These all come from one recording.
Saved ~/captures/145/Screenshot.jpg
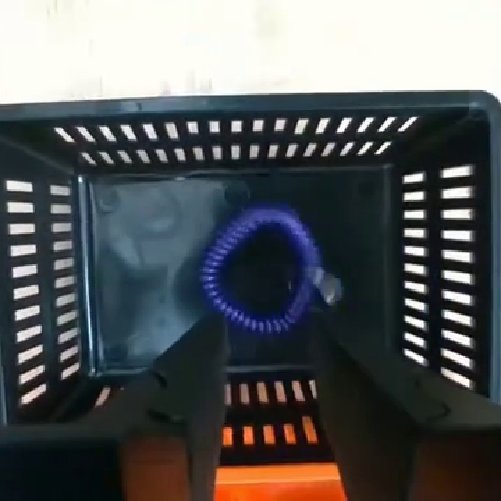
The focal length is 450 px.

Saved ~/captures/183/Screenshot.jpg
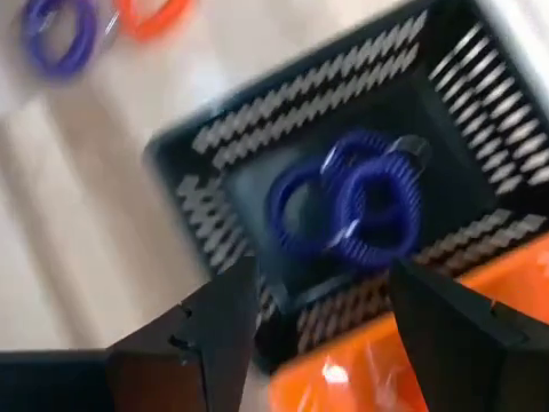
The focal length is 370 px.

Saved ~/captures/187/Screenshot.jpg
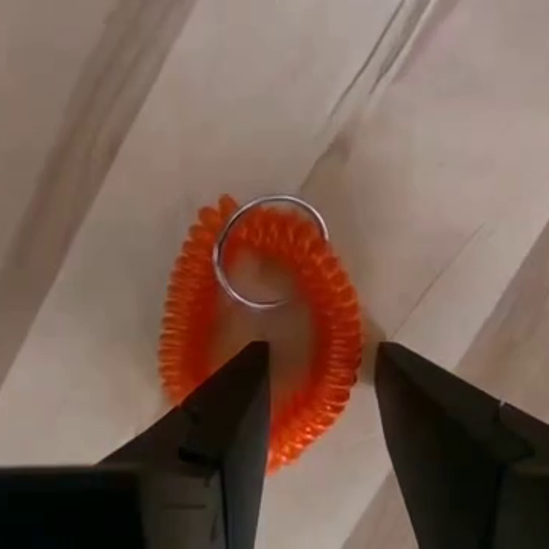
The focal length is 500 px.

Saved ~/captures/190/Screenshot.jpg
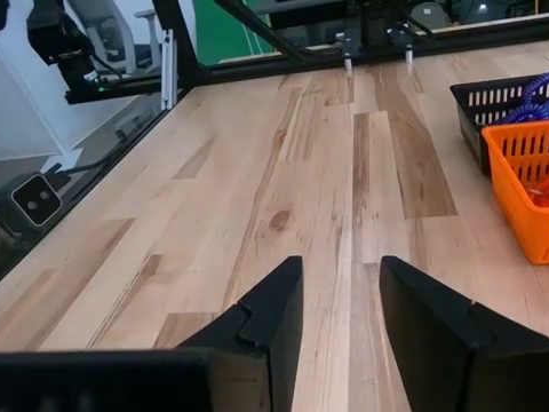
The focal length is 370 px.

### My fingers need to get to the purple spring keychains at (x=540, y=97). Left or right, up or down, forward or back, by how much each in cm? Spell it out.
Right twenty-two centimetres, up three centimetres and forward twenty-nine centimetres.

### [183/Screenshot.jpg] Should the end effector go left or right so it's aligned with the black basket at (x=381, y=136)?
Right.

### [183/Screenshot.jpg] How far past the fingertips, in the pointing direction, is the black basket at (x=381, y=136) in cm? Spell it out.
Ten centimetres.

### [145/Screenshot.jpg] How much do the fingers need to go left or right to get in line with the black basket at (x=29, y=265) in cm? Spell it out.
Left eight centimetres.

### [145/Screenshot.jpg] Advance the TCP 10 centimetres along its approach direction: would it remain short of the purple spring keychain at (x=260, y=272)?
No.

